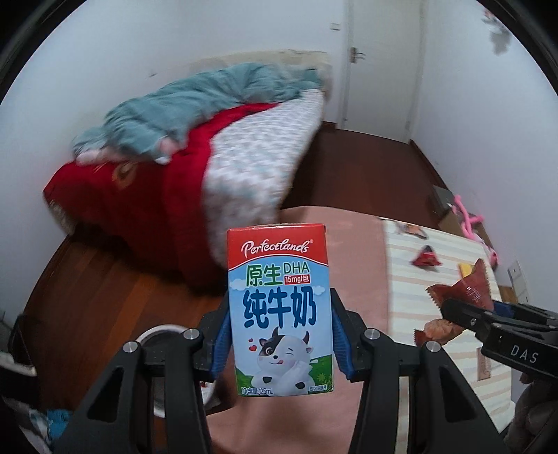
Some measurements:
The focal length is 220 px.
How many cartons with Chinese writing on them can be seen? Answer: Just one
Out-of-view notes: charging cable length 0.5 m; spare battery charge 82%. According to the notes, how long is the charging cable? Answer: The charging cable is 0.5 m long.
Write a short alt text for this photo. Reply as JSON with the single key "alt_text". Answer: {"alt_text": "A robot gripper holding a printed carton in a bedroom with a wooden floor"}
Find the difference in distance from the camera, point (384, 161) versus point (345, 274). Answer: 126.0 cm.
Tell me if point (155, 271) is beyond 49 cm from the camera. Yes or no? Answer: Yes.
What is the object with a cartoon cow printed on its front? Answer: A milk carton
Guess how far the white-rimmed bin @ (164, 330) is from the lens. Answer: 44.5 cm.
